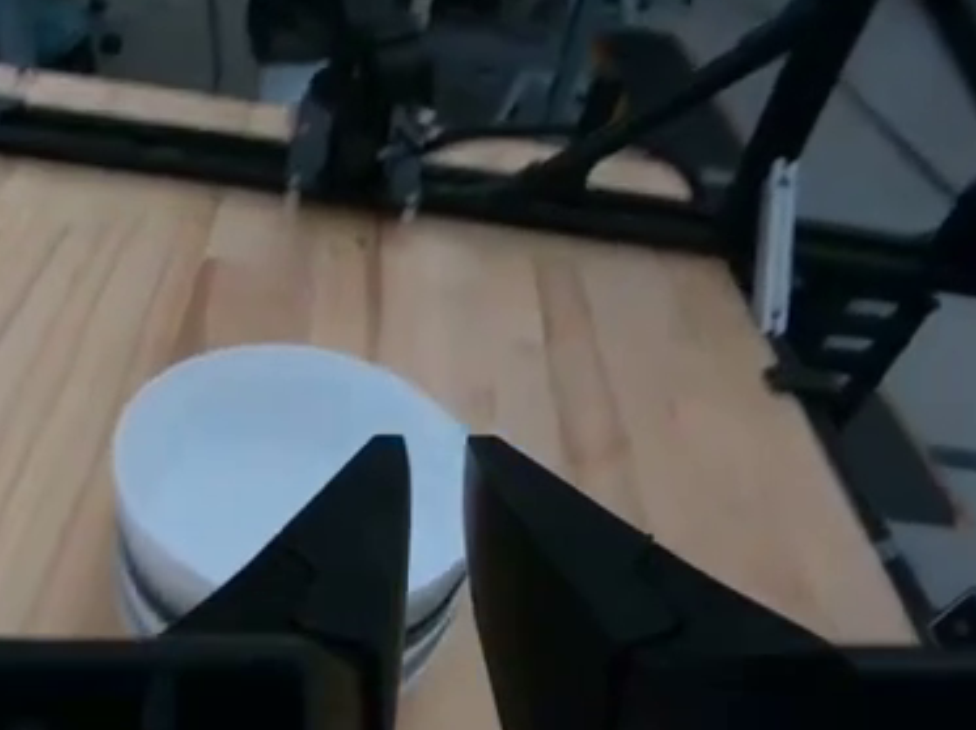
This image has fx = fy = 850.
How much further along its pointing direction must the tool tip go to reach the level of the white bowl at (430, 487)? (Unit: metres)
Approx. 0.223 metres
